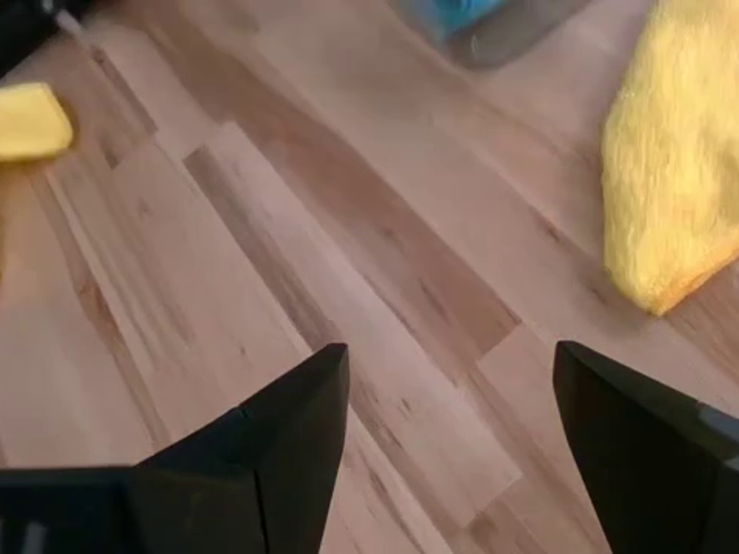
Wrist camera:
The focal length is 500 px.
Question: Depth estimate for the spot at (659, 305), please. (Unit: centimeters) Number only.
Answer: 20

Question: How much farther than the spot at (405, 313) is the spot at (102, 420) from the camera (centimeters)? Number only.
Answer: 4

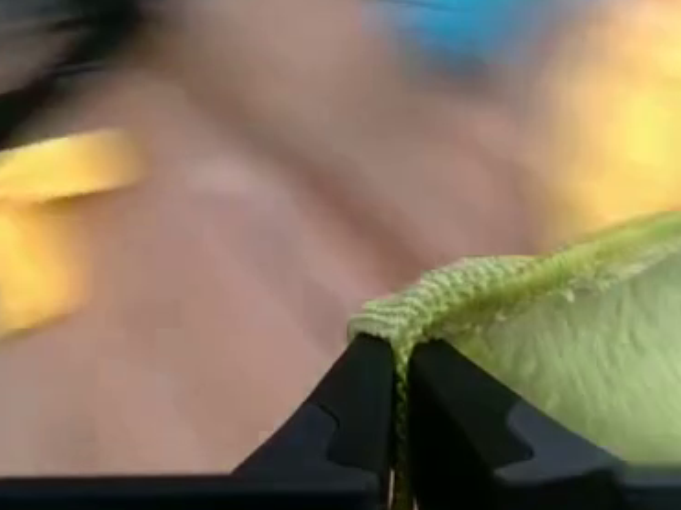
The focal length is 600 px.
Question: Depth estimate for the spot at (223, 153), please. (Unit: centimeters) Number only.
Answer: 49

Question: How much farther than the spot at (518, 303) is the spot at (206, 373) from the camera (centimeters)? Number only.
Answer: 28

